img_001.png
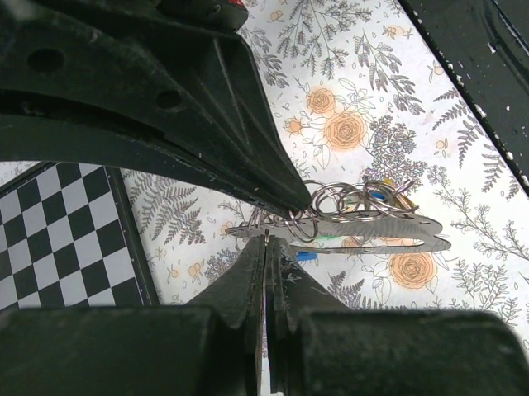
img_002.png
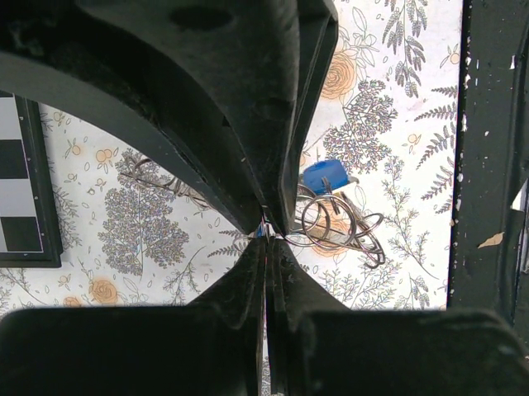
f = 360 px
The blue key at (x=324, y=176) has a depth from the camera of 32.3 centimetres.
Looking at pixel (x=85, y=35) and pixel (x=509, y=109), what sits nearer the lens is pixel (x=85, y=35).
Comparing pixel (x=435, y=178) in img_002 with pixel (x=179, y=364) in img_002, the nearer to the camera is pixel (x=179, y=364) in img_002.
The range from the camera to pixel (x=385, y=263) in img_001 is 32.8 centimetres.
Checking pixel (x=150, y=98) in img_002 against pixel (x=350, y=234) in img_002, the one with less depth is pixel (x=150, y=98) in img_002.
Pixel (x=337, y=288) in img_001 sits 34.1 centimetres from the camera.
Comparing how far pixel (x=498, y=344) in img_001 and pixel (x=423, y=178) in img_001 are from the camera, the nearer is pixel (x=498, y=344) in img_001.
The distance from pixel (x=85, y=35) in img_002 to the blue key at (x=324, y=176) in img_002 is 27.4 centimetres.
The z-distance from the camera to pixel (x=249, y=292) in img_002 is 8.6 centimetres.
